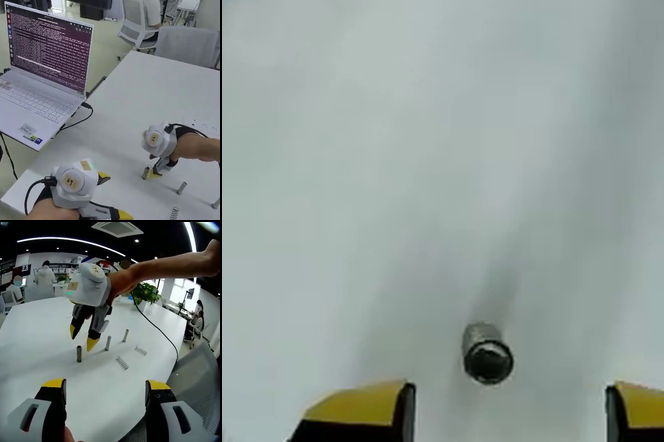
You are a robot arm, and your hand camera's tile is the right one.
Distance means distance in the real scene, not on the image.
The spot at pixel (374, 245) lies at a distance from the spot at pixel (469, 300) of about 2 inches.
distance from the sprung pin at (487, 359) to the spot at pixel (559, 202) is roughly 4 inches
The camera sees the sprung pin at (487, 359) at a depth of 5 inches.
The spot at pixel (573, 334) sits 7 inches from the camera.
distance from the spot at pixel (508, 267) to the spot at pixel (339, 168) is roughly 4 inches
